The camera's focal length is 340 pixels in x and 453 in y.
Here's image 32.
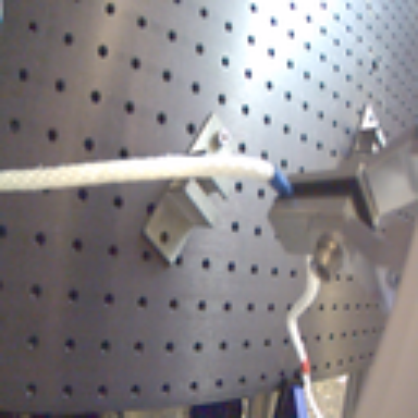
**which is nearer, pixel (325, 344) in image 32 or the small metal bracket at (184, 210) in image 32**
the small metal bracket at (184, 210) in image 32

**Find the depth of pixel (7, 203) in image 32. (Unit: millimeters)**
181 millimetres

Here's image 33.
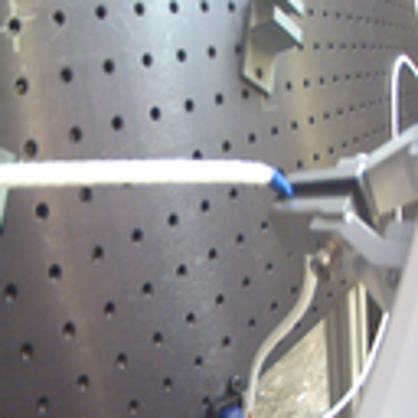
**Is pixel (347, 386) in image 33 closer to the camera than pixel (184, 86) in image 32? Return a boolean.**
false

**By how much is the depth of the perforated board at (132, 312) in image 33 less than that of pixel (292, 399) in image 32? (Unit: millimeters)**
113 millimetres

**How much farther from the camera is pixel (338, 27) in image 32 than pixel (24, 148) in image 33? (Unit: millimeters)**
204 millimetres

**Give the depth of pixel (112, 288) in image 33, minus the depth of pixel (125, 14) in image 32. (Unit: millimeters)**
-38 millimetres

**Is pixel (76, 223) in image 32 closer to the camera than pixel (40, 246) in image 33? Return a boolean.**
false

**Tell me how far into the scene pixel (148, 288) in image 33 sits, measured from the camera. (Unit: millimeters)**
201 millimetres

